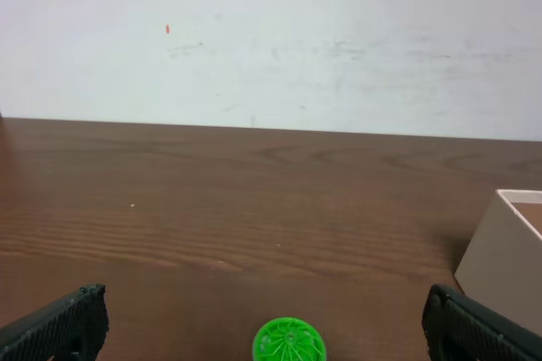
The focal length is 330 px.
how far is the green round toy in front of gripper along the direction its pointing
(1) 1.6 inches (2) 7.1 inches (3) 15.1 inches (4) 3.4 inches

(4) 3.4 inches

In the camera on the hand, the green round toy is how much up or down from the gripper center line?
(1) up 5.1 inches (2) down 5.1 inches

(2) down 5.1 inches

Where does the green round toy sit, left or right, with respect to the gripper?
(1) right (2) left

(1) right

